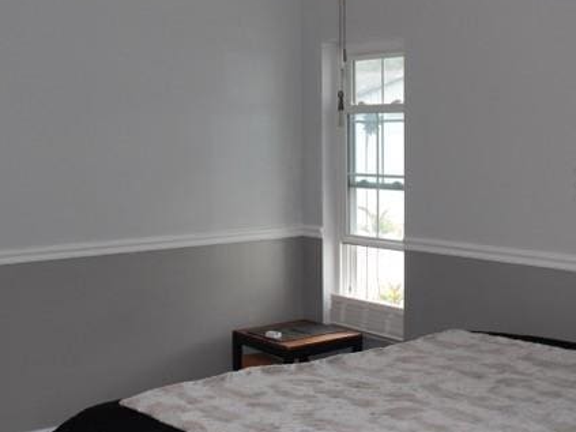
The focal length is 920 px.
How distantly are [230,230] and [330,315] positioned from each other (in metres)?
0.80

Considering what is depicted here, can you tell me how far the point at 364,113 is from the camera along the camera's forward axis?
17.2 ft

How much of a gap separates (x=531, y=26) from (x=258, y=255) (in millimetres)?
2059

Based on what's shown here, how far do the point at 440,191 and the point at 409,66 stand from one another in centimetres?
68

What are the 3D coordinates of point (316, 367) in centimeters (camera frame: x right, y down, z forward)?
(11, 59, 362)

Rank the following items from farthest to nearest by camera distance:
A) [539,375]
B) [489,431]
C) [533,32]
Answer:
1. [533,32]
2. [539,375]
3. [489,431]

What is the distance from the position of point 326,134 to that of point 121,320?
1.59 metres

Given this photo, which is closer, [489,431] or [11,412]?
[489,431]

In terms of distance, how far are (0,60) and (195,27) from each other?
1.11 meters

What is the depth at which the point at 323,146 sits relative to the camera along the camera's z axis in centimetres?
538

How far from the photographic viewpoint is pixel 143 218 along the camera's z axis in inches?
194

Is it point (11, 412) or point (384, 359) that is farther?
point (11, 412)

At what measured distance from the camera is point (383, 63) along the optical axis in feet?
16.7

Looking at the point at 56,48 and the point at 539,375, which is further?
the point at 56,48

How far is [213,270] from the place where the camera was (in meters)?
5.20

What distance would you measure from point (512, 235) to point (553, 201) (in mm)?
278

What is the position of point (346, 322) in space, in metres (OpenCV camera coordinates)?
(0.34, 0.61, 5.34)

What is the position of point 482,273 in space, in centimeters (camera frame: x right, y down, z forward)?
(94, 28, 449)

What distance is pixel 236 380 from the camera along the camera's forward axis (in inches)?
134

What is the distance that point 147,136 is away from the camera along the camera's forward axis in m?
4.92

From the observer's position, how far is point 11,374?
455cm

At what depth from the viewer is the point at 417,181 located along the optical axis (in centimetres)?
480

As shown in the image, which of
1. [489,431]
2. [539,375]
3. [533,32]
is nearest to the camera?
[489,431]
